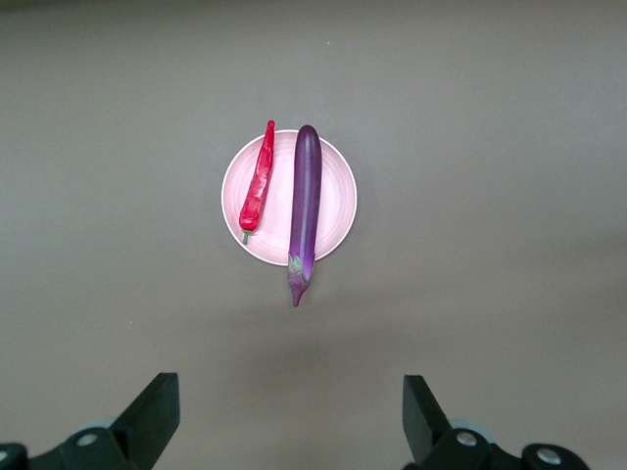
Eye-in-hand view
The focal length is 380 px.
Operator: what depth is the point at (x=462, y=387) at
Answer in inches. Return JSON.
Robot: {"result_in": 24}
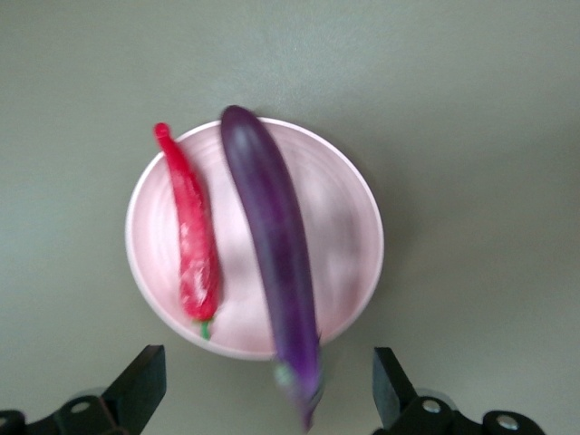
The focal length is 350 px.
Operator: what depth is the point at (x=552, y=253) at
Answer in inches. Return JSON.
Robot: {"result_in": 11}
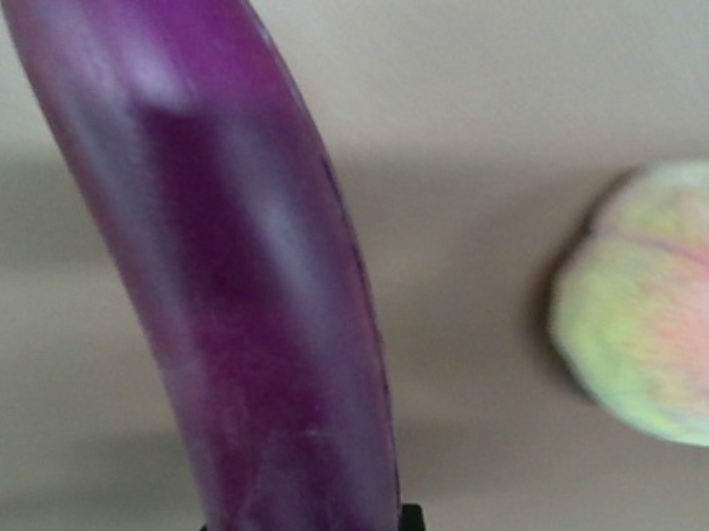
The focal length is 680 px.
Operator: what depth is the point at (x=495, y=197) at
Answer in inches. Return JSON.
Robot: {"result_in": 8}
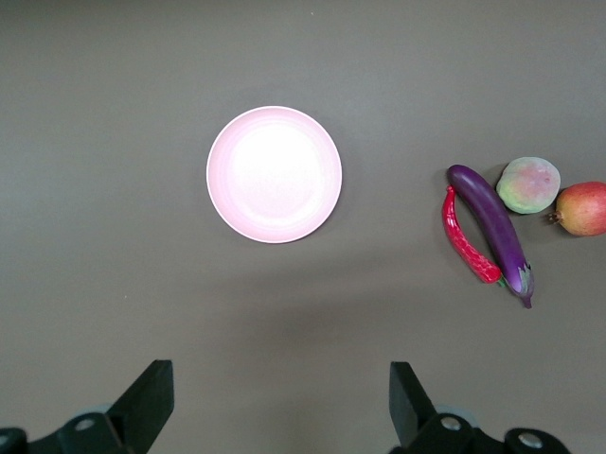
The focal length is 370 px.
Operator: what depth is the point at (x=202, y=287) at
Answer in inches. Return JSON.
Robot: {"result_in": 23}
